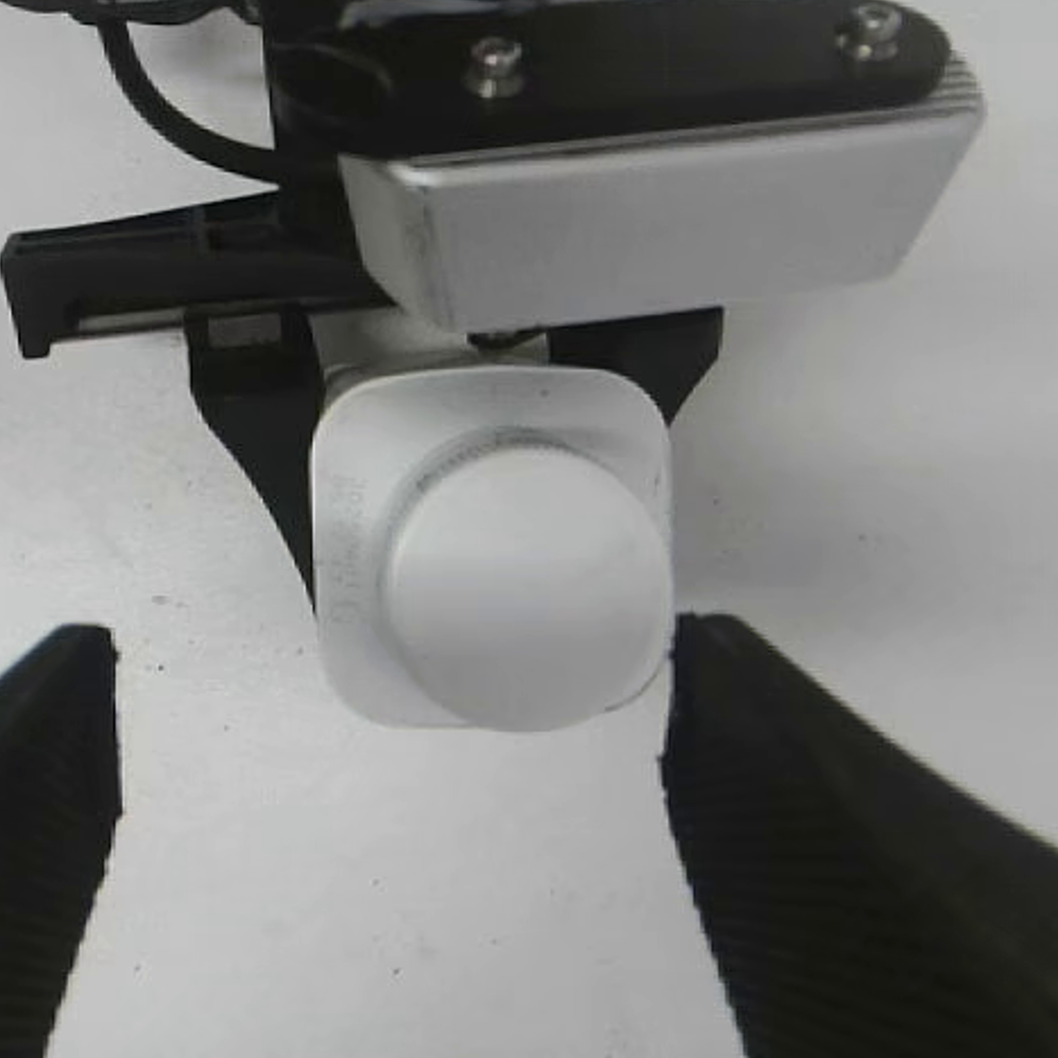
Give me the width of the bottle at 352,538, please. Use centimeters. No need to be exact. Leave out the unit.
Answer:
6
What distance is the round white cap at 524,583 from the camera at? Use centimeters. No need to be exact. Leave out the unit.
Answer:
15
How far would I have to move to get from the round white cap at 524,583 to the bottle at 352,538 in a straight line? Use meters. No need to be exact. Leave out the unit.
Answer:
0.03
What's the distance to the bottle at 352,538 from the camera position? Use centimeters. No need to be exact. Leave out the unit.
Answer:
18
